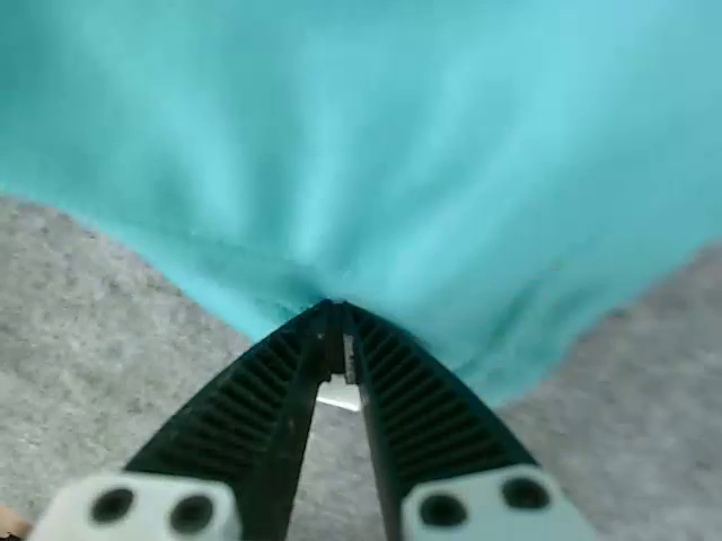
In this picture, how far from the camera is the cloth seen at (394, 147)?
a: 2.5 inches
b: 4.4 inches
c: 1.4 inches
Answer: b
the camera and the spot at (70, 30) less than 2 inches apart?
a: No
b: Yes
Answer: a
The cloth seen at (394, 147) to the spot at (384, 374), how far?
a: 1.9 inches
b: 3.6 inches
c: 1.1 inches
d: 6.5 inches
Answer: a
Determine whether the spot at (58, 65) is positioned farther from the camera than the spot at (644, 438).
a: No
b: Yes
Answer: a
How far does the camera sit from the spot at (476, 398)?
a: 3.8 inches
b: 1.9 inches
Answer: a
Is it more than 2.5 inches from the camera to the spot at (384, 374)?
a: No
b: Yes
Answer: b
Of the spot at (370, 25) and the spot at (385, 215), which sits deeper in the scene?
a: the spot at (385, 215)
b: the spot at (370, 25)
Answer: a
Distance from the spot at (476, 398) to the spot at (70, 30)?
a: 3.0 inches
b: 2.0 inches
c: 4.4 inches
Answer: c
